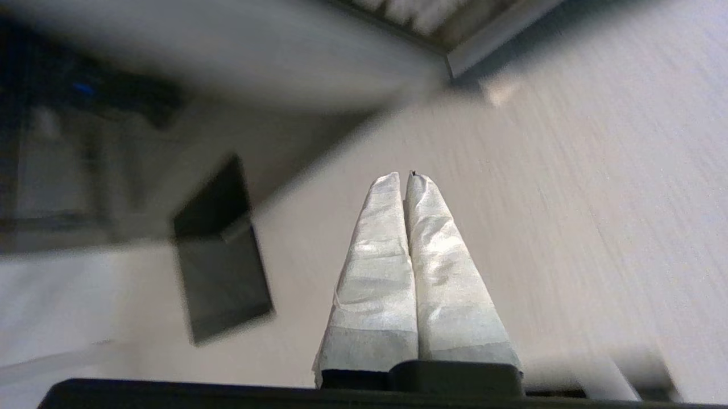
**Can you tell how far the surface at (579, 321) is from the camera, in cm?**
22 cm

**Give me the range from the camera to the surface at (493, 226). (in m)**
0.25 m

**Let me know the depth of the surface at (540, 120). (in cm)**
22 cm

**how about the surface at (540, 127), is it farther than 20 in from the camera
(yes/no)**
no

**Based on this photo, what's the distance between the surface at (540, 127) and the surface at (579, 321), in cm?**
12 cm

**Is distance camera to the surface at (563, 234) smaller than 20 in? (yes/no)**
yes

